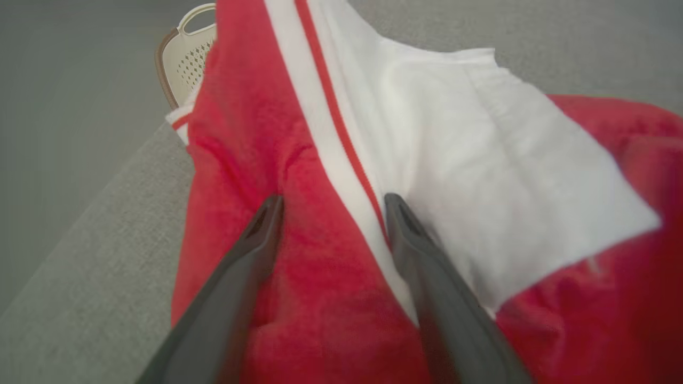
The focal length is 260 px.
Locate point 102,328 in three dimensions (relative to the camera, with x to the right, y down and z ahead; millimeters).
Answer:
(-99, 59, 103)

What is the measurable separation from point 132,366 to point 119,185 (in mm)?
90

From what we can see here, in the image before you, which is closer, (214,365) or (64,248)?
(214,365)

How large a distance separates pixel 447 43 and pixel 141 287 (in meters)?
0.195

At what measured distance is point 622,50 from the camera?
0.447ft

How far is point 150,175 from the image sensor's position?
0.136 metres

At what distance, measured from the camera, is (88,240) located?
12.4cm

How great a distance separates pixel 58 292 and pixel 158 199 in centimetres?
6.2

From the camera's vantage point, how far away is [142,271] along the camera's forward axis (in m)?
0.110

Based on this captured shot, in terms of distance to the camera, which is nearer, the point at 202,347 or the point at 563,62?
the point at 202,347

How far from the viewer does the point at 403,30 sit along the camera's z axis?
0.158m

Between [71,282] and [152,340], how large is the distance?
5.8cm

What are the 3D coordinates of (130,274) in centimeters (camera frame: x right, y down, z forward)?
(-9.2, 3.9, 11.1)

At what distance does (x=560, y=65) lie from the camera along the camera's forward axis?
133mm

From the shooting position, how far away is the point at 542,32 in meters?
0.147

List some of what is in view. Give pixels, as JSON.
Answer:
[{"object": "cream basket", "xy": [184, 53]}]

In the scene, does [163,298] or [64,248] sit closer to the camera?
[163,298]

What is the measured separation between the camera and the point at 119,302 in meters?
0.106
